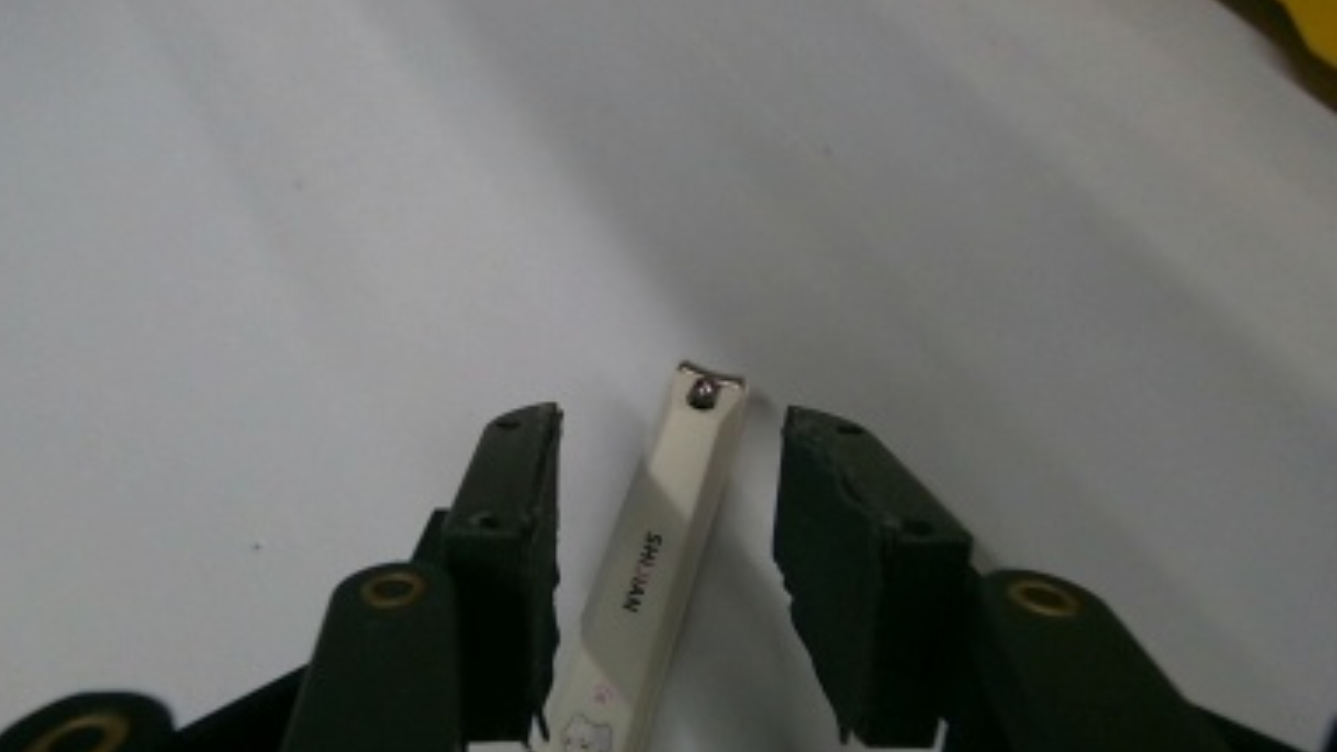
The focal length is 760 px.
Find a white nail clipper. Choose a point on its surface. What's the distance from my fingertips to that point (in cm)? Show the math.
Where the fingertips would meet: at (654, 453), depth ≈ 11.2 cm
White nail clipper: at (607, 683), depth ≈ 11.2 cm
Forward = object depth − fingertip depth = 11.2 − 11.2 = 0.0 cm
Right of the fingertips ≈ -0.7 cm
Down from the fingertips ≈ 3.4 cm
Distance = √(forward² + right² + down²) = √(0.0² + (-0.7)² + 3.4²) = 3.5 cm
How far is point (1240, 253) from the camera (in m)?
0.128
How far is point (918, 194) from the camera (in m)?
0.139
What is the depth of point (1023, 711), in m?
0.055
